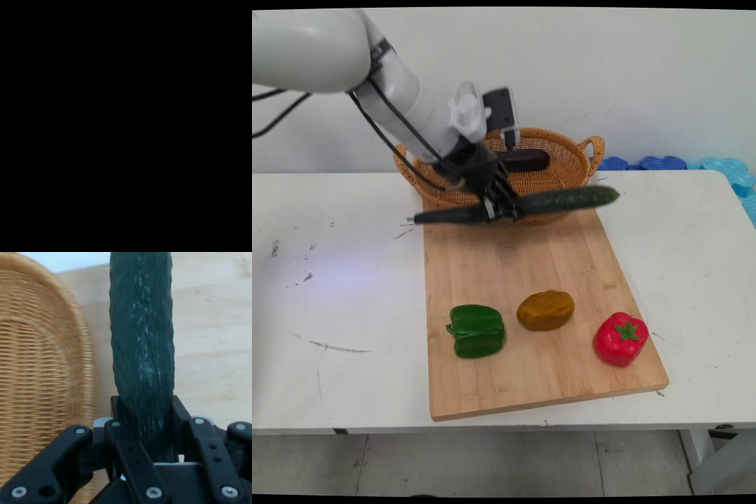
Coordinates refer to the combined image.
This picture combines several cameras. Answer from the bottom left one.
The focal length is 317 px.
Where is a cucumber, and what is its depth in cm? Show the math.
Pixel: (142, 346)
Opposite edges: (113, 357), (174, 356)
Size in the image = √((174 − 113)² + (357 − 356)²) = 61 px
True size ≈ 3.4 cm
Depth = focal length × true size ÷ size in the image = 317 × 3.4 ÷ 61 = 17.7 cm
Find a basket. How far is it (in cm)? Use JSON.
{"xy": [16, 388], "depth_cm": 34.5}
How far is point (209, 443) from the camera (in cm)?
12.1
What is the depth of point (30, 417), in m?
0.34
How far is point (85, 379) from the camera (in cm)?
25.7
